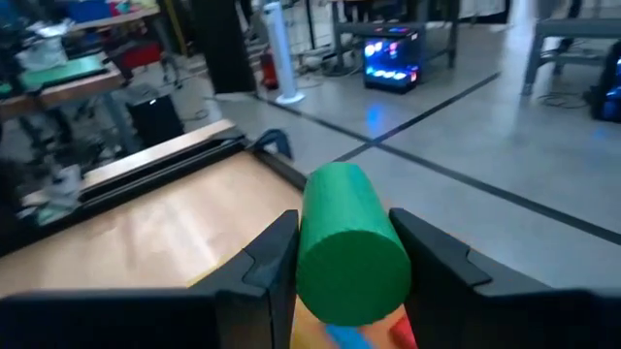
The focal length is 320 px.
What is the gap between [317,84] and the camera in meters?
3.482

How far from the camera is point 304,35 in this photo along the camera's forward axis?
4157 mm

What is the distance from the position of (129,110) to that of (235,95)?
1.582 metres

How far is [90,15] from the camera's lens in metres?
3.155

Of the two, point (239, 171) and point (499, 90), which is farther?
point (499, 90)

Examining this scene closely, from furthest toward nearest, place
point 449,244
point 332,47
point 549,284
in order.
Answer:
point 332,47
point 549,284
point 449,244

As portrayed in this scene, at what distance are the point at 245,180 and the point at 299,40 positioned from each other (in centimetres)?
407.5

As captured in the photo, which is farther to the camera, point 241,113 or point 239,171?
point 241,113

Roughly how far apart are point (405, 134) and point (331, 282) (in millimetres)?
2301

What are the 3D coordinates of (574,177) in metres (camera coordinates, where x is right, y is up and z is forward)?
(1.371, -0.015, 1.619)

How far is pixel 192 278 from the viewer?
1.179ft

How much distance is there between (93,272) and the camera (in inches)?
15.44

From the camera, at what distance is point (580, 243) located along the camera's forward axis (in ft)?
4.211

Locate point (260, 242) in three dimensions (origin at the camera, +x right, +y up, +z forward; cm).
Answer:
(-1.2, -1.7, 7.9)

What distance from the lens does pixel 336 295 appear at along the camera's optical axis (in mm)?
81

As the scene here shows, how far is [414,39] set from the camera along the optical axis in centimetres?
278.0

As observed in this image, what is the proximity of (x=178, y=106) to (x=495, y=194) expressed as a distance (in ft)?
10.730
